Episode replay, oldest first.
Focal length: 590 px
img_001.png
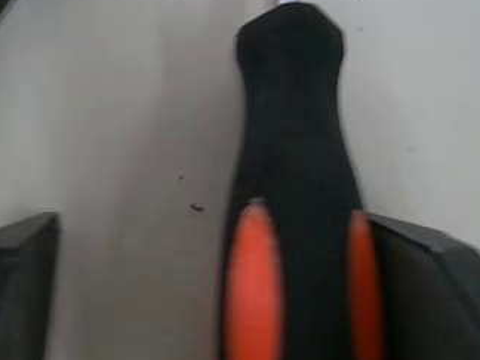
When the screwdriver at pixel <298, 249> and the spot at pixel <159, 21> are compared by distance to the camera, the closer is the screwdriver at pixel <298, 249>.
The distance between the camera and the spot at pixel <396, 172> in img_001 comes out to 11.6cm.
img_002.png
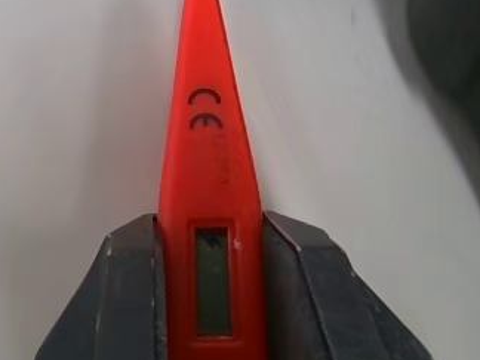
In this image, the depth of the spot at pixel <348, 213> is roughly 11.3cm.
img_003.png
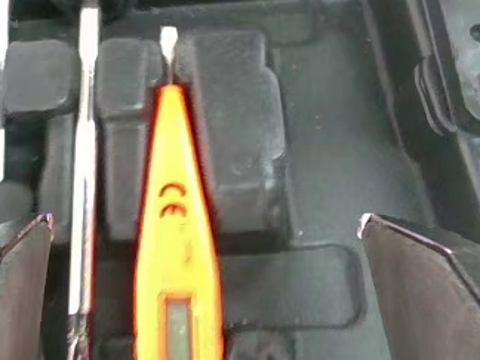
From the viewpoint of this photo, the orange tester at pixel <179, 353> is 10.5cm away.
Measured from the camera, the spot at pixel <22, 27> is 15.0cm away.
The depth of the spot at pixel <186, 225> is 11.5cm.
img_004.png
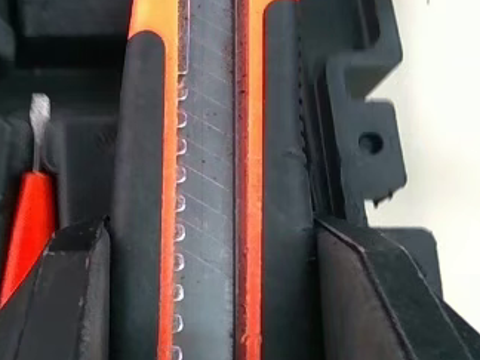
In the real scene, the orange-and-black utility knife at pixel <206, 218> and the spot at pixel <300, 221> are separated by 1.6cm, point to point.
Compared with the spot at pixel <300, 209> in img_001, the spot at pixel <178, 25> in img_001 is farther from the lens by 3.4cm.
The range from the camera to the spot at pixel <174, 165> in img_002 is 9.3cm.
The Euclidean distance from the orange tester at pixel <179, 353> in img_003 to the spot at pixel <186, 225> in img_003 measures 2.5cm.
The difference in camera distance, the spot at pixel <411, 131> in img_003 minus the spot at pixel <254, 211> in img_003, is 2.0cm.
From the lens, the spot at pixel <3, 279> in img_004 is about 10.5cm away.
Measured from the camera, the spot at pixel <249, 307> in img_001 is 8.2cm away.
